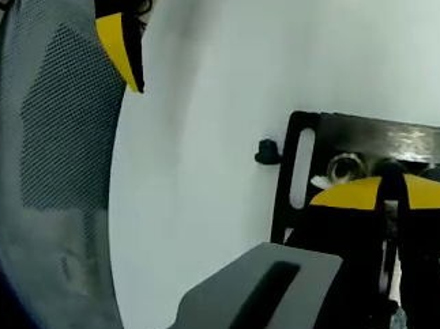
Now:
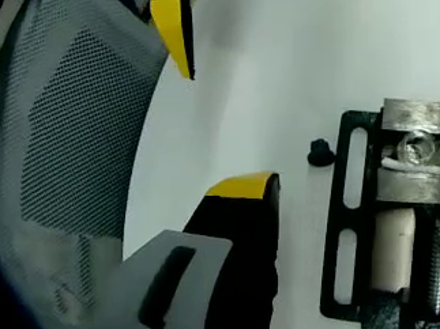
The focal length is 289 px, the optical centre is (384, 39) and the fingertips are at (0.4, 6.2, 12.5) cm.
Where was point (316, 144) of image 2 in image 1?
[263, 144]
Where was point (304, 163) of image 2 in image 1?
[252, 162]
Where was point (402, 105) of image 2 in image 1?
[340, 121]
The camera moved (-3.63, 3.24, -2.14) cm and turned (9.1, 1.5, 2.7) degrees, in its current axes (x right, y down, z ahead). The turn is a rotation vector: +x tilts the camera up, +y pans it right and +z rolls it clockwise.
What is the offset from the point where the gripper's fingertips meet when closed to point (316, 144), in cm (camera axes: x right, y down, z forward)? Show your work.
Match in image 1: (263, 144)
Lens distortion: too large to triangulate
Estimated depth ≈ 18.2 cm
Right of the camera ≈ -4.6 cm
Down from the camera ≈ 7.1 cm
Offset = (right, down, depth) − fingertips = (-4.6, 7.1, 18.2) − (0.4, 6.2, 12.5) = (-5.0, 0.9, 5.7) cm
If I closed now, would that point be between the fingertips? no
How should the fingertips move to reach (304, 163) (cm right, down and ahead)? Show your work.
Match in image 1: (252, 162)
Lens distortion: too large to triangulate
Estimated depth ≈ 18.3 cm
Right of the camera ≈ -5.6 cm
Down from the camera ≈ 8.7 cm
Offset = (right, down, depth) − fingertips = (-5.6, 8.7, 18.3) − (0.4, 6.2, 12.5) = (-6.0, 2.5, 5.8) cm
If I closed now, would that point be between the fingertips? no
